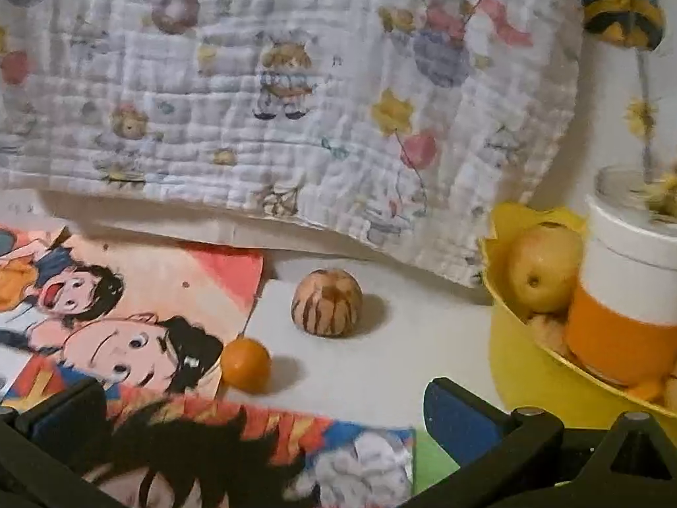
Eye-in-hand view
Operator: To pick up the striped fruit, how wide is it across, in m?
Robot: 0.049
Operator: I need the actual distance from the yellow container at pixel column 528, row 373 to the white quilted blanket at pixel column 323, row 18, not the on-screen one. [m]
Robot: 0.246
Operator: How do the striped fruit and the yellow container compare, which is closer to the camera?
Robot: yellow container
